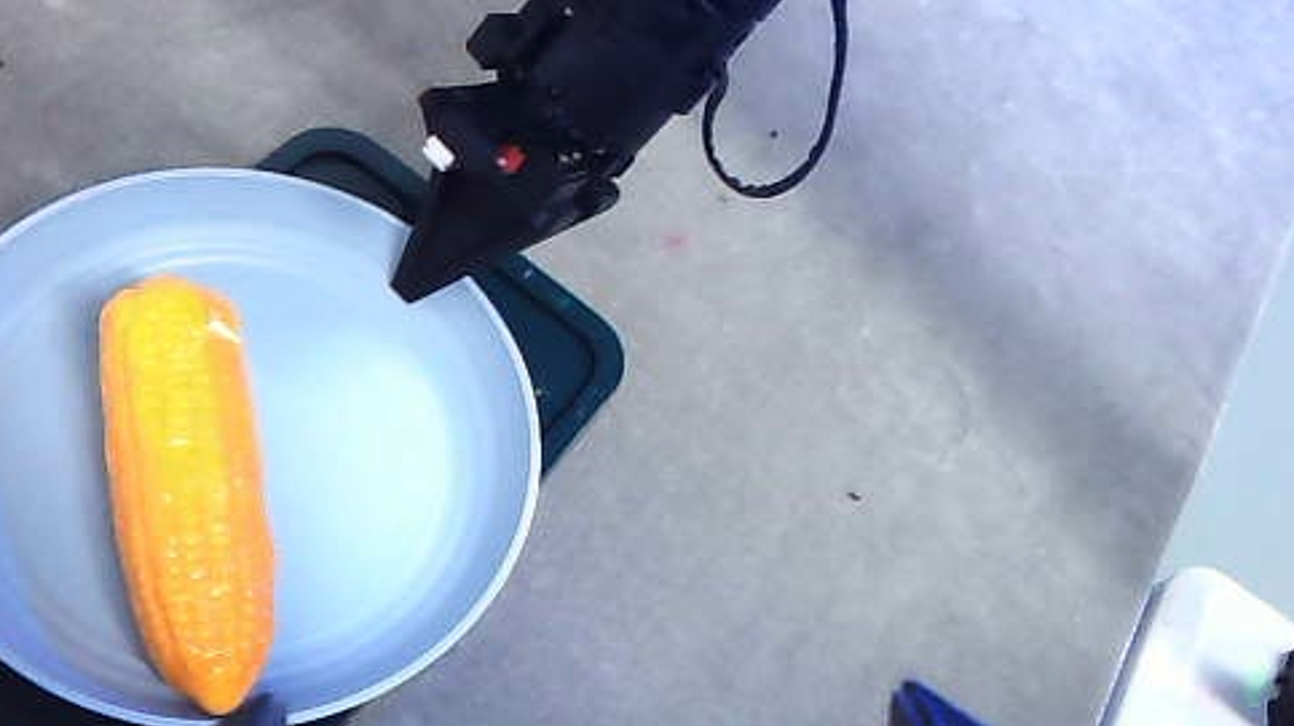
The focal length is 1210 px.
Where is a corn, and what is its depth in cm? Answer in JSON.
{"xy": [183, 456], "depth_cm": 38.7}
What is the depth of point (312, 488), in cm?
42.9
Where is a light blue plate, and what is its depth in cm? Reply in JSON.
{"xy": [397, 416], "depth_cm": 45.2}
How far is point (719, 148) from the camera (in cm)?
57.3
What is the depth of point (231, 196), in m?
0.45
